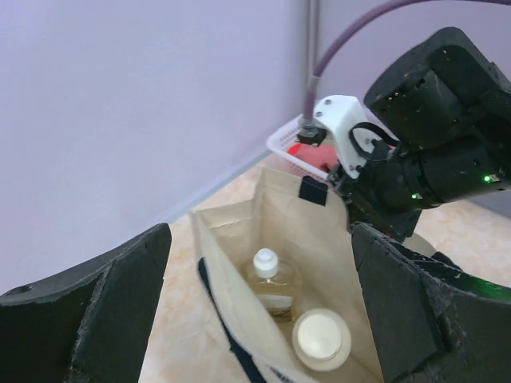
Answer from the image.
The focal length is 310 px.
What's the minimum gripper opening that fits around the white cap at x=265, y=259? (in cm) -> About 3 cm across.
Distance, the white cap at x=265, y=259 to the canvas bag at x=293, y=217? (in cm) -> Just about 8 cm.
